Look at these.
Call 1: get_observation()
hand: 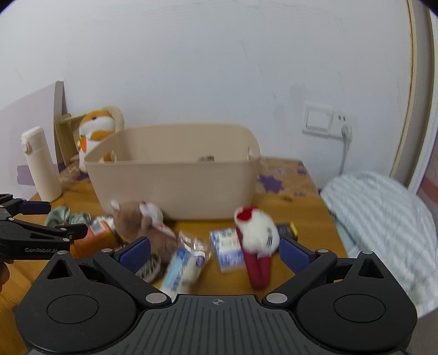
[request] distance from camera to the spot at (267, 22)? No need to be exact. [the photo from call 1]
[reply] approximately 38cm
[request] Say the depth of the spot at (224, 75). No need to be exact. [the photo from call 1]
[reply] approximately 48cm
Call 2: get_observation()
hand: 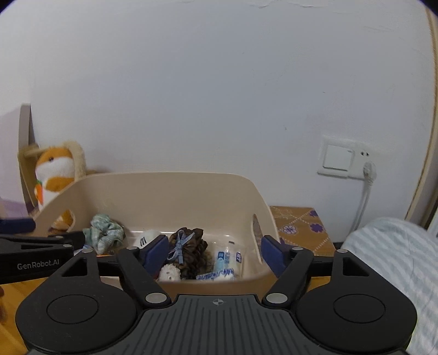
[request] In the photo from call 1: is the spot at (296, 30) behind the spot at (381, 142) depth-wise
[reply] no
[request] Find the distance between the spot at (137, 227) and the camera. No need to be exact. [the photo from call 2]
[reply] approximately 36cm
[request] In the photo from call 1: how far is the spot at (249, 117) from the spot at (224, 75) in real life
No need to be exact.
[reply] approximately 14cm
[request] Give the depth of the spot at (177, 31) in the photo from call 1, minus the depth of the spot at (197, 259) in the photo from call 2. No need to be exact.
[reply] 16cm
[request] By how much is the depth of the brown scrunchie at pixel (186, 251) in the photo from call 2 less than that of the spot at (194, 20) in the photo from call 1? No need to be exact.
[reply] 14cm
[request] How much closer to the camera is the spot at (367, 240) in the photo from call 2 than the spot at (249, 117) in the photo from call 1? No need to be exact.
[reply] 20cm
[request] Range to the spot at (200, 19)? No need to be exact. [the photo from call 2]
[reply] approximately 29cm
